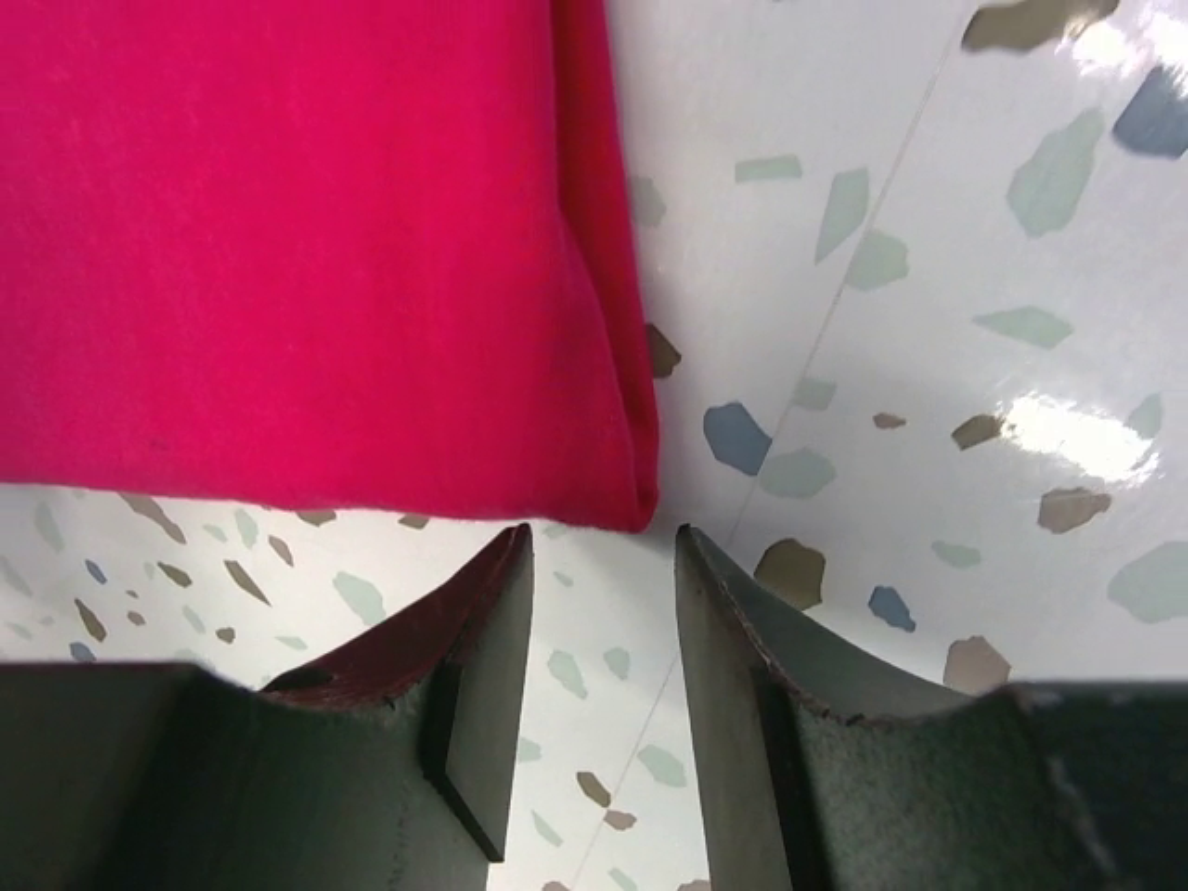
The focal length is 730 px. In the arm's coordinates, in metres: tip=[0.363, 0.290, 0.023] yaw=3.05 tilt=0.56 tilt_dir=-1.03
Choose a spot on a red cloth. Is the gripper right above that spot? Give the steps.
Red cloth: pixel (320, 260)
Spot straight below the gripper: (604, 541)
Offset right in the image ≈ -0.054 m
Offset up in the image ≈ 0.055 m
Image right, in the arm's axes = (cos(yaw), sin(yaw)) = (cos(3.05), sin(3.05)) = (-0.996, 0.091)
Image up, in the arm's axes = (-sin(yaw), cos(yaw)) = (-0.091, -0.996)
Move = offset right × image right + offset up × image up = -0.054 × (-0.996, 0.091) + 0.055 × (-0.091, -0.996) = (0.049, -0.060) m
Target = tip + move = (0.363, 0.290) + (0.049, -0.060) = (0.412, 0.230) m
Length of the move = √(0.049² + (-0.060)²) = 0.077 m
Lined up (within 0.02 m)? 0.077 ≥ 0.02, so no
